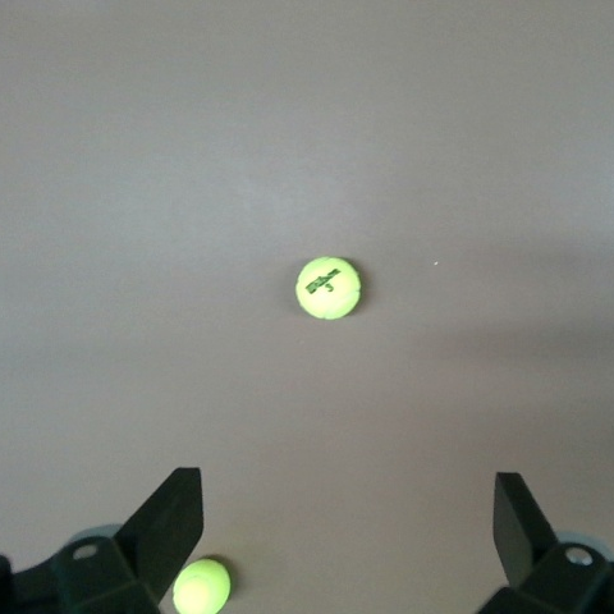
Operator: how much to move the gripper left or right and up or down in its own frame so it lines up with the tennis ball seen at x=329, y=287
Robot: Left by 4.3 centimeters and up by 5.7 centimeters
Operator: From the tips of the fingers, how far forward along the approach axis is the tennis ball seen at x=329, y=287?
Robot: 36.1 centimeters
